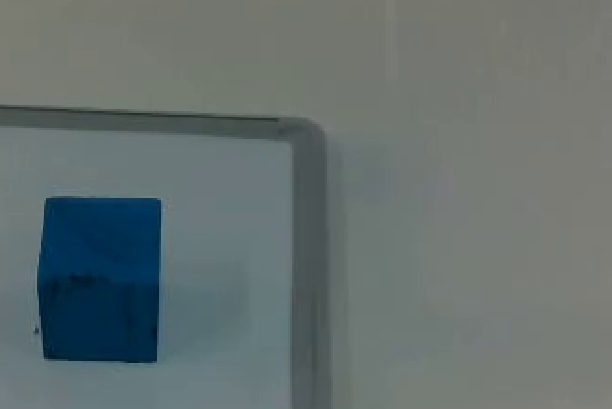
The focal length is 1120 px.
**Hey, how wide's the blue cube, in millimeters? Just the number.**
47

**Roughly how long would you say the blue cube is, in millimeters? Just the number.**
67

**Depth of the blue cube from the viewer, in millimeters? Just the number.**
450

